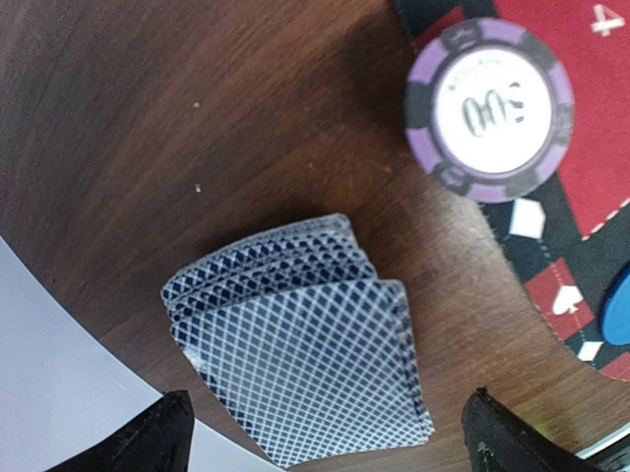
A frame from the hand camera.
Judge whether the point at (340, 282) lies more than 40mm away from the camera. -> yes
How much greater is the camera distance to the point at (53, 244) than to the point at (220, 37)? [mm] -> 39mm
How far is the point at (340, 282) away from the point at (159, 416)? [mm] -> 62mm
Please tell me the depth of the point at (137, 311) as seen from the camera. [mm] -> 125mm
